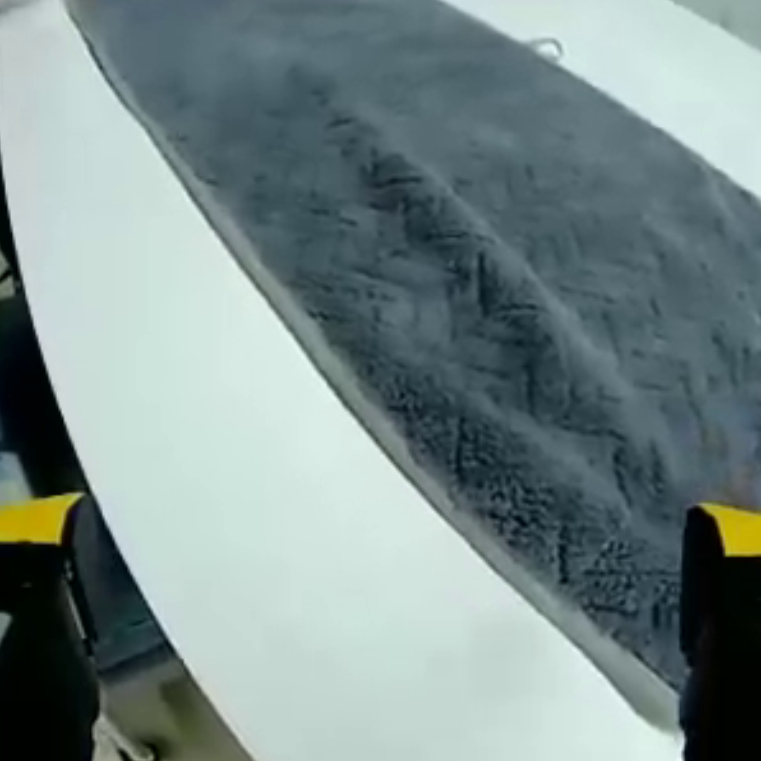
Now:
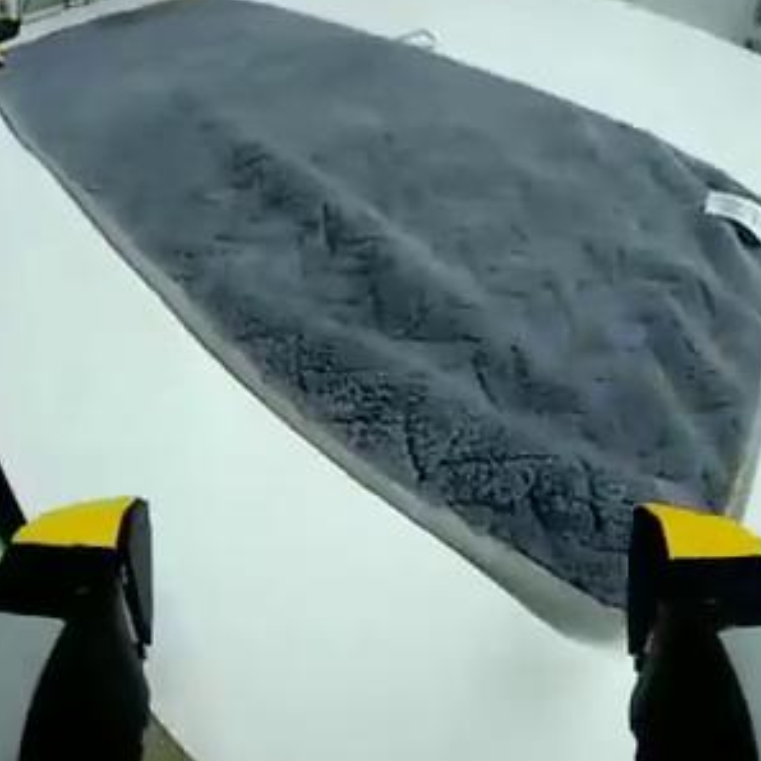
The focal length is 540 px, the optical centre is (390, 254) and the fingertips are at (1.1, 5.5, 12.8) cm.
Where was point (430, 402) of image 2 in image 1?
[585, 510]
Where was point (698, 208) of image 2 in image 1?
out of view
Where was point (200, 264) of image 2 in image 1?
[342, 303]
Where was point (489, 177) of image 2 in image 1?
[627, 238]
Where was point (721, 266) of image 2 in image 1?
out of view
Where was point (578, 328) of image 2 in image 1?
[707, 432]
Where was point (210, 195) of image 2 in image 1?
[345, 212]
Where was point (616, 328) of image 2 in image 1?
[735, 435]
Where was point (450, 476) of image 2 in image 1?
[591, 583]
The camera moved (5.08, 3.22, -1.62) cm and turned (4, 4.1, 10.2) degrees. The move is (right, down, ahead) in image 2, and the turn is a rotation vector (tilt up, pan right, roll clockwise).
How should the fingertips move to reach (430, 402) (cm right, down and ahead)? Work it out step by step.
In image 1: (585, 510)
Lens distortion: too large to triangulate
Depth ≈ 16.8 cm
Right of the camera = (x − centre x) × depth ÷ focal length = (430 − 390) × 16.8 ÷ 540 = 1.2 cm
Down from the camera = (y − centre y) × depth ÷ focal length = (402 − 254) × 16.8 ÷ 540 = 4.6 cm
Offset = (right, down, depth) − fingertips = (1.2, 4.6, 16.8) − (1.1, 5.5, 12.8) = (0.1, -0.9, 4.0) cm
Would closing now pinch that exact spot? no
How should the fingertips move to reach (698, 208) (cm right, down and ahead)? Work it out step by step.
In image 1: out of view, so can't triangulate
Depth ≈ 28.1 cm
Right of the camera ≈ 18.2 cm
Down from the camera ≈ -2.7 cm
Offset = (right, down, depth) − fingertips = (18.2, -2.7, 28.1) − (1.1, 5.5, 12.8) = (17.1, -8.2, 15.3) cm
Would closing now pinch that exact spot? no
